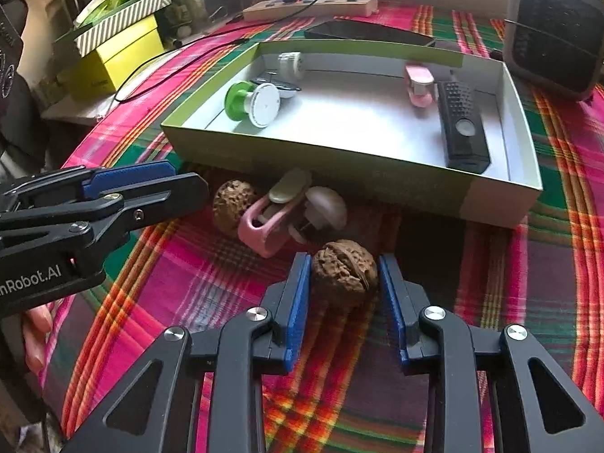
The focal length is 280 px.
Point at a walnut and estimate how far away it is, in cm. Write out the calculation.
Position in the image: (344, 270)
Edge pixels: (321, 249), (368, 295)
Span in pixels = √((368 - 321)² + (295 - 249)²) = 66 px
Real span ≈ 2.8 cm
Distance = focal length × real span / span in pixels = 280 × 2.8 / 66 = 11.9 cm
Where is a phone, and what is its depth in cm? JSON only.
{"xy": [334, 28], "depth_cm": 32.7}
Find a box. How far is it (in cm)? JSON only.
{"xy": [352, 128], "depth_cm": 19.9}
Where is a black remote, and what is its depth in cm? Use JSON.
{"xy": [465, 140], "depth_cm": 15.1}
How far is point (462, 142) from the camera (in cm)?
15.1
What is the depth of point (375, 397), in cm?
9.4
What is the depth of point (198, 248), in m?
0.15
